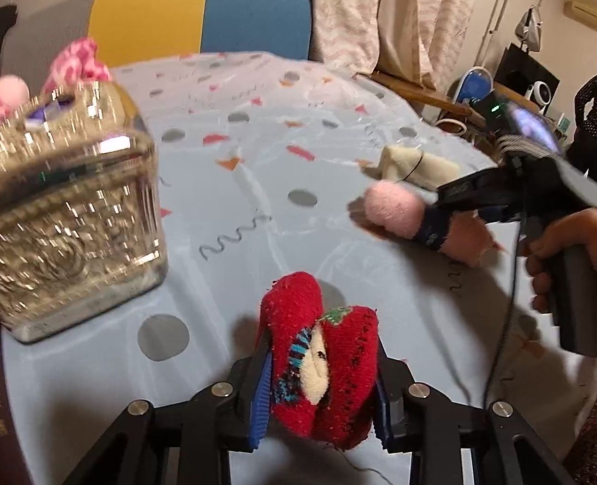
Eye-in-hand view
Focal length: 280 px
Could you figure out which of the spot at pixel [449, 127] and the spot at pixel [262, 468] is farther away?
The spot at pixel [449, 127]
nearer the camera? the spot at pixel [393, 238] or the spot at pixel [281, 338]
The spot at pixel [281, 338]
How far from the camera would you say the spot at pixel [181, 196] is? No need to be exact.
23 centimeters
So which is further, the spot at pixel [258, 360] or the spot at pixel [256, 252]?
The spot at pixel [256, 252]
